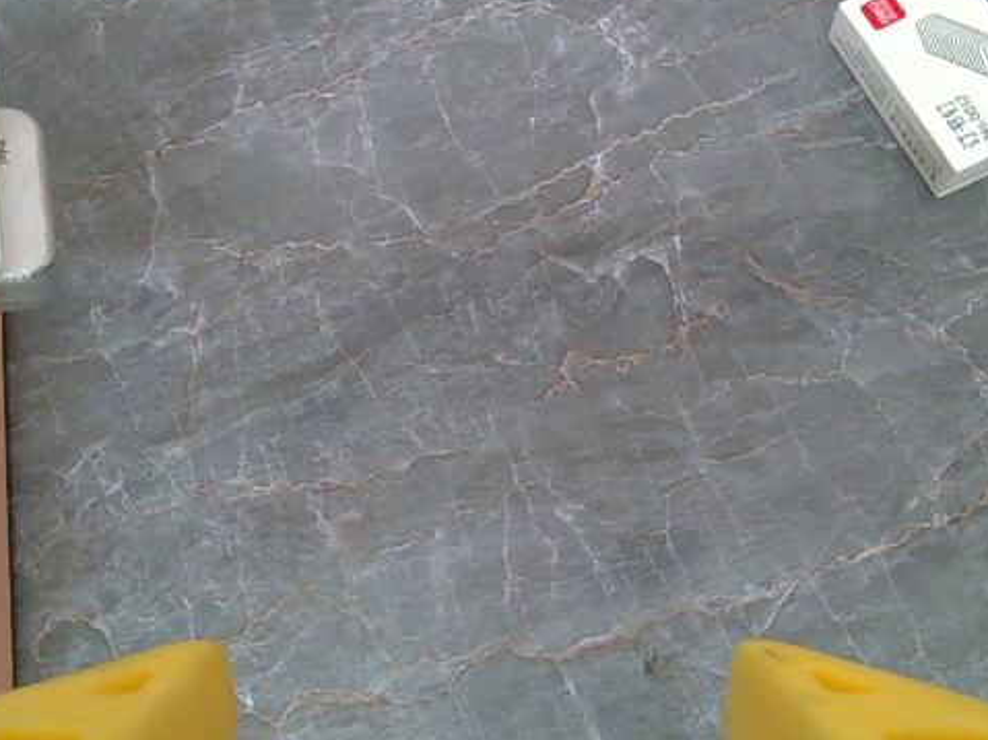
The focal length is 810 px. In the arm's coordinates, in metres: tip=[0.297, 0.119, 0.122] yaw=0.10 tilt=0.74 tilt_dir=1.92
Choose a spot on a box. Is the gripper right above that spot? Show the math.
Box: pixel (966, 102)
Spot straight below the gripper: (577, 630)
Error right in the image ~ 0.100 m
Error up in the image ~ 0.123 m
Image right, in the arm's axes = (cos(yaw), sin(yaw)) = (cos(0.10), sin(0.10)) = (0.995, 0.100)
Image up, in the arm's axes = (-sin(yaw), cos(yaw)) = (-0.100, 0.995)
Move = error right * image right + error up * image up = 0.100 * (0.995, 0.100) + 0.123 * (-0.100, 0.995) = (0.087, 0.132) m
Goal = tip + move = (0.297, 0.119) + (0.087, 0.132) = (0.384, 0.251) m
Length of the move = sqrt(0.087**2 + 0.132**2) = 0.158 m
Lined up (within 0.02 m)? 0.158 >= 0.02, so no
